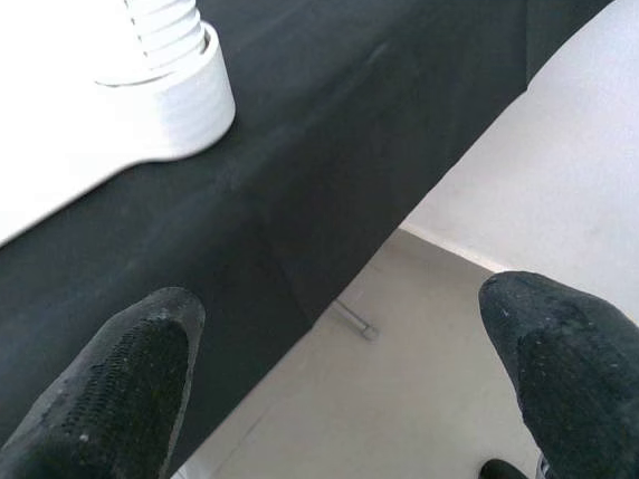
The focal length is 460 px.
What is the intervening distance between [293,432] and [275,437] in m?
0.03

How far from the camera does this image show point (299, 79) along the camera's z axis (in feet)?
0.97

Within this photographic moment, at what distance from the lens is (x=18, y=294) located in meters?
0.21

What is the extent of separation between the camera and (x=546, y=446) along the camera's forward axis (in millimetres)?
75

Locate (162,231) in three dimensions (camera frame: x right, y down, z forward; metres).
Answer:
(-0.080, -0.004, 0.229)

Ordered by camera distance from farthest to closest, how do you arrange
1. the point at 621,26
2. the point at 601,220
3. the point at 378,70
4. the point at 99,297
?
1. the point at 601,220
2. the point at 621,26
3. the point at 378,70
4. the point at 99,297

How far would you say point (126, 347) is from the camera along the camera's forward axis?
72 millimetres

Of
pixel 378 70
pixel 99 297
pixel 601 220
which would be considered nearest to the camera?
pixel 99 297

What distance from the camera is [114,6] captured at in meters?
0.19

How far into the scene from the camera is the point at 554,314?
0.246 feet

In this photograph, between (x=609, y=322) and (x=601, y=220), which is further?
(x=601, y=220)

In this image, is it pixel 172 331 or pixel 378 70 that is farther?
pixel 378 70

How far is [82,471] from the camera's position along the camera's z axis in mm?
56

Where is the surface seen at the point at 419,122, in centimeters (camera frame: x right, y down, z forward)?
(7.6, -9.0, 34.9)

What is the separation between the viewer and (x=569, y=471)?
7.0cm

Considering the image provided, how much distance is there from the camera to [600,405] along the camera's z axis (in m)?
0.06

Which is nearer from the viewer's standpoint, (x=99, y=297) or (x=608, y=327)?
(x=608, y=327)

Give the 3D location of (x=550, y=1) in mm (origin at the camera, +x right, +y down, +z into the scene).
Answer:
(218, -226, 433)

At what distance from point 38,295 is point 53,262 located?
0.02 m

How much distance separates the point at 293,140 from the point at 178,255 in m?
0.10

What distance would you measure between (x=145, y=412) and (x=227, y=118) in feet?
0.70

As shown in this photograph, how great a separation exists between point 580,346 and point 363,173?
25.9cm

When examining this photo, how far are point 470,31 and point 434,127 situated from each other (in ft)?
0.27
